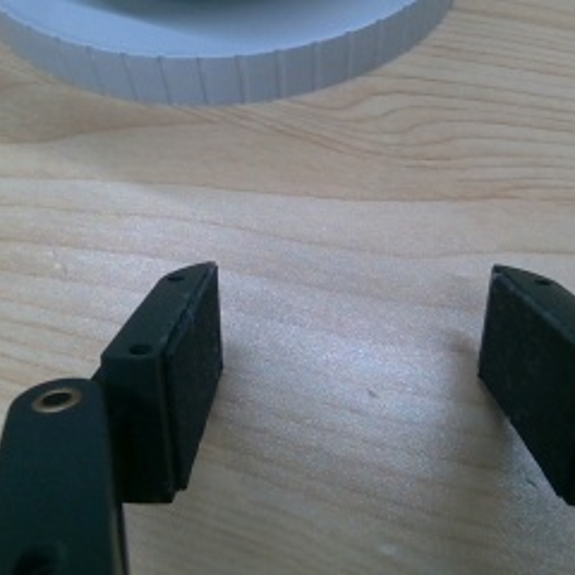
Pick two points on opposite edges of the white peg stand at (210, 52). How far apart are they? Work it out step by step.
True size ≈ 11.2 cm
Edge pixels: (17, 52), (401, 52)
Apparent size = 401 − 17 = 384 px
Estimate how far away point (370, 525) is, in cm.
9.3
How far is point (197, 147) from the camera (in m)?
0.137
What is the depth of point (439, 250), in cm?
12.2
